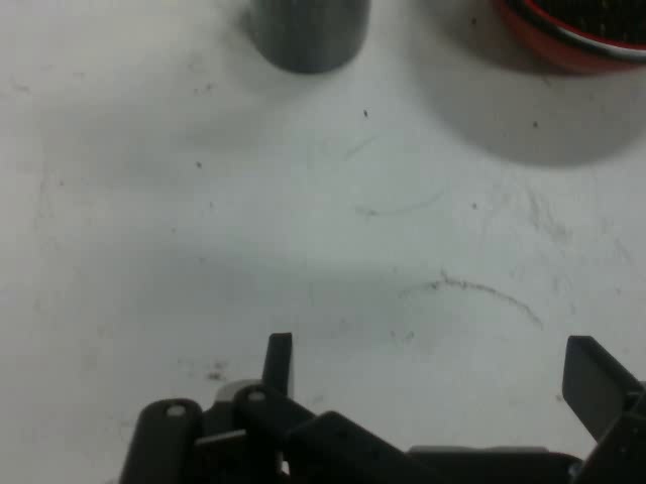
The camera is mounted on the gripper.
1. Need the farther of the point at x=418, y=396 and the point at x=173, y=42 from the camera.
the point at x=173, y=42
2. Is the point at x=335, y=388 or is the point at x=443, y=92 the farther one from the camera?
the point at x=443, y=92
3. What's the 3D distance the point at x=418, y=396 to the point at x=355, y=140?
about 13 cm
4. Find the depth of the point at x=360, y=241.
about 30 cm
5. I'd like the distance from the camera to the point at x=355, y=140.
about 32 cm
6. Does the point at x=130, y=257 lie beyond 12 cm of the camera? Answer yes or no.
yes
